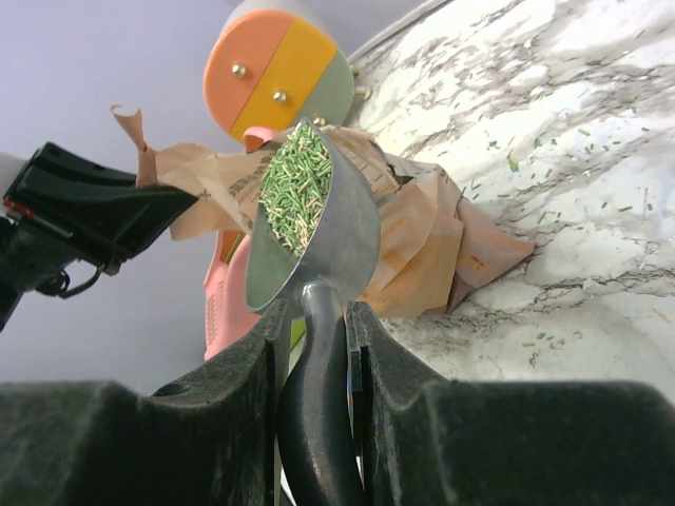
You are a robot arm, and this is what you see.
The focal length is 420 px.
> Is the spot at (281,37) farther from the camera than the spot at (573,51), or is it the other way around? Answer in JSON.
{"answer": "spot at (281,37)"}
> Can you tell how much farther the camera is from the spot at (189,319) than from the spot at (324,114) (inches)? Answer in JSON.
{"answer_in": 8}
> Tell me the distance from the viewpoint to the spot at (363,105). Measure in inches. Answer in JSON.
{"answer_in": 29}
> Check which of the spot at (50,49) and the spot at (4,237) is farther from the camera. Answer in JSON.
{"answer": "spot at (50,49)"}
